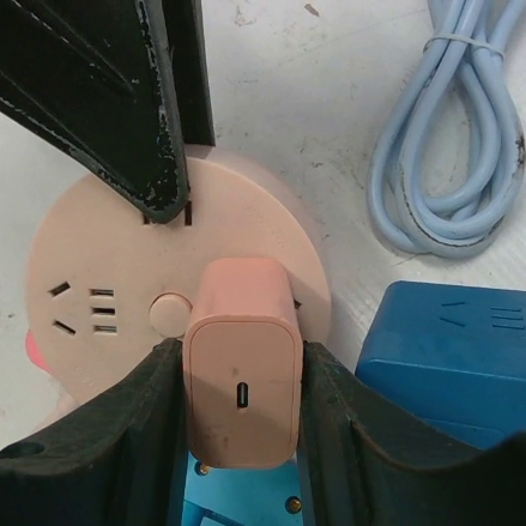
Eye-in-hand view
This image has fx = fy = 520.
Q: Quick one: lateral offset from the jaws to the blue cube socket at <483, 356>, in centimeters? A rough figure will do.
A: right by 6 centimeters
